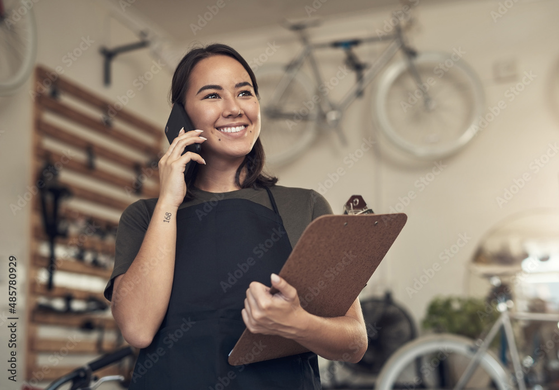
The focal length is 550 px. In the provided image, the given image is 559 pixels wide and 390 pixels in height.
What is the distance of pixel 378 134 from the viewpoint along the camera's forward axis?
4.82 m

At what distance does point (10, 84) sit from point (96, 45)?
1260mm

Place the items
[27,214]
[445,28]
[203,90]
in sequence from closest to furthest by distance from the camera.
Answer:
1. [203,90]
2. [27,214]
3. [445,28]

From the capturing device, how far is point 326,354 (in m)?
1.04

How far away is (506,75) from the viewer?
4.47 meters

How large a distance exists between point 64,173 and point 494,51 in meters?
3.49

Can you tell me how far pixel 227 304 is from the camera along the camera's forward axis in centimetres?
109

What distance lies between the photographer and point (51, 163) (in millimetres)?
3559

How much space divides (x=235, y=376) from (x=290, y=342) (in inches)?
4.8

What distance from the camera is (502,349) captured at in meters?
3.63

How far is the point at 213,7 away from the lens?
4.70 meters

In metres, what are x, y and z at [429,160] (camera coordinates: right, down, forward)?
(1.25, -0.29, 4.59)

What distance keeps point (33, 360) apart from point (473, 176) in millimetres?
3448

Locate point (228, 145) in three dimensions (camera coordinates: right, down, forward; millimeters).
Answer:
(-119, -115, 1280)

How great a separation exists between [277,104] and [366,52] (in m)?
0.93

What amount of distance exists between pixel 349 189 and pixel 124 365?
90.6 inches

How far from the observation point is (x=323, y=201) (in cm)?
125

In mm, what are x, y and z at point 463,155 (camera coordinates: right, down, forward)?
(1508, -323, 4520)

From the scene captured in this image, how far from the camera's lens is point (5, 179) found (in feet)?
10.7

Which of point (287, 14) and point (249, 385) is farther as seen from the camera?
point (287, 14)

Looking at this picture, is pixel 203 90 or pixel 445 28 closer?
pixel 203 90

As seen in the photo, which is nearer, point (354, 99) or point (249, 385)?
point (249, 385)

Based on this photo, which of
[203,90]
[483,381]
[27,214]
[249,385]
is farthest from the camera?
[483,381]
